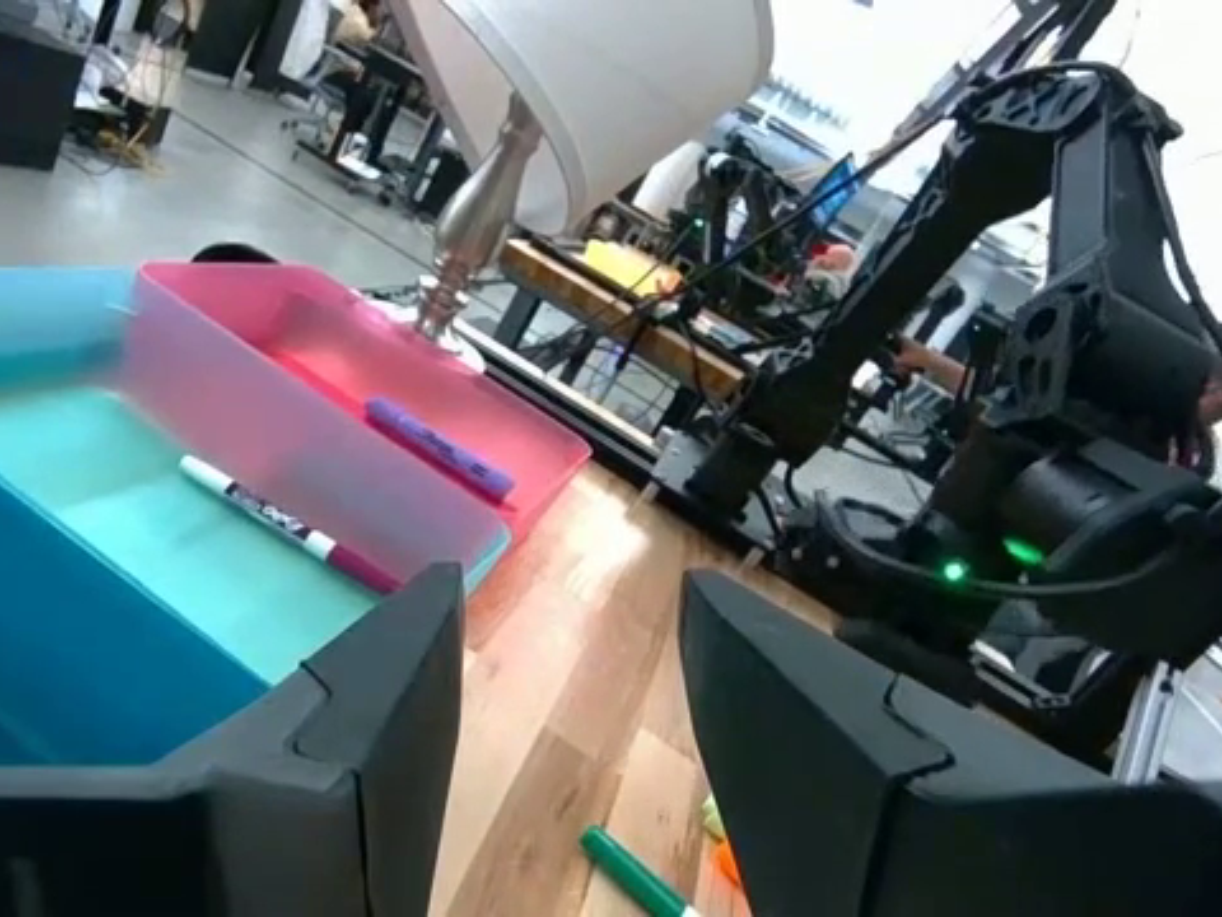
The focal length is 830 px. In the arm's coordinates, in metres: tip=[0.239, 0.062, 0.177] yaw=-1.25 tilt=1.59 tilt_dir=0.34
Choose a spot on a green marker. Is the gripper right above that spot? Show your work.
Green marker: pixel (622, 867)
Spot straight below the gripper: below the image
Offset right in the image ≈ 0.121 m
Offset up in the image ≈ 0.159 m
Image right, in the arm's axes = (cos(yaw), sin(yaw)) = (cos(-1.25), sin(-1.25)) = (0.315, -0.949)
Image up, in the arm's axes = (-sin(yaw), cos(yaw)) = (0.949, 0.315)
Move = offset right * image right + offset up * image up = 0.121 * (0.315, -0.949) + 0.159 * (0.949, 0.315) = (0.189, -0.065) m
New position = tip + move = (0.239, 0.062) + (0.189, -0.065) = (0.428, -0.003) m
Length of the move = sqrt(0.189^2 + (-0.065)^2) = 0.200 m
Lined up (within 0.02 m)? 0.200 >= 0.02, so no
